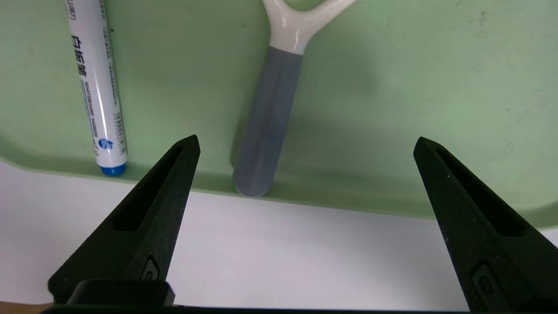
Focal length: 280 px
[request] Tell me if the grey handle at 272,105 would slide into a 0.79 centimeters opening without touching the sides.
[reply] no
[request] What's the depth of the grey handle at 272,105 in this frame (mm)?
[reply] 142 millimeters
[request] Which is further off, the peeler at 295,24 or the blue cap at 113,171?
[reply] the blue cap
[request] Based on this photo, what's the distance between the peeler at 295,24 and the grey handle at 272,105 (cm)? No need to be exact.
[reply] 4 centimeters
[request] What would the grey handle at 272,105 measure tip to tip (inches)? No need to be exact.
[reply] 3 inches
